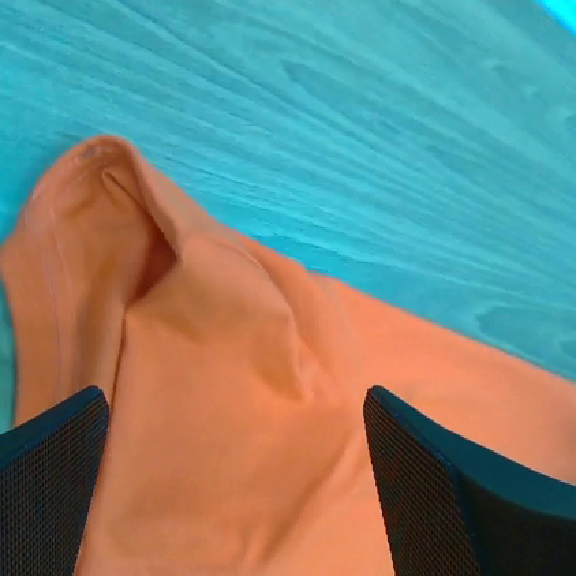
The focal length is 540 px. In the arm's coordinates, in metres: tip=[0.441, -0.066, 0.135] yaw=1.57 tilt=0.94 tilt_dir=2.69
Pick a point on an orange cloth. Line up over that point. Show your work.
Orange cloth: at (234, 535)
Going straight down, the gripper lands at: (121, 354)
Error right in the image ≈ 0.064 m
Error up in the image ≈ -0.108 m
Image right, in the arm's axes = (cos(yaw), sin(yaw)) = (cos(1.57), sin(1.57)) = (0.001, 1.000)
Image up, in the arm's axes = (-sin(yaw), cos(yaw)) = (-1.000, 0.001)
Move = error right × image right + error up × image up = 0.064 × (0.001, 1.000) + (-0.108) × (-1.000, 0.001) = (0.108, 0.064) m
Target = tip + move = (0.441, -0.066) + (0.108, 0.064) = (0.549, -0.002) m
Length of the move = √(0.108² + 0.064²) = 0.126 m
Lined up already (within 0.02 m)? 0.126 ≥ 0.02, so no
